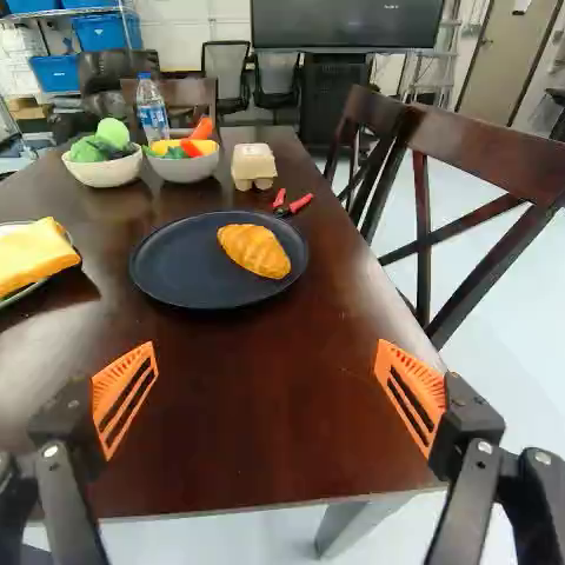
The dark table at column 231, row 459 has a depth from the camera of 22cm.
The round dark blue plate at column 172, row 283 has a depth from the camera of 38cm.
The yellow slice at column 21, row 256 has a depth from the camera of 33cm.
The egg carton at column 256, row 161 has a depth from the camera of 59cm.
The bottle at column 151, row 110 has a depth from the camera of 59cm.
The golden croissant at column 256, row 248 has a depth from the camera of 38cm.
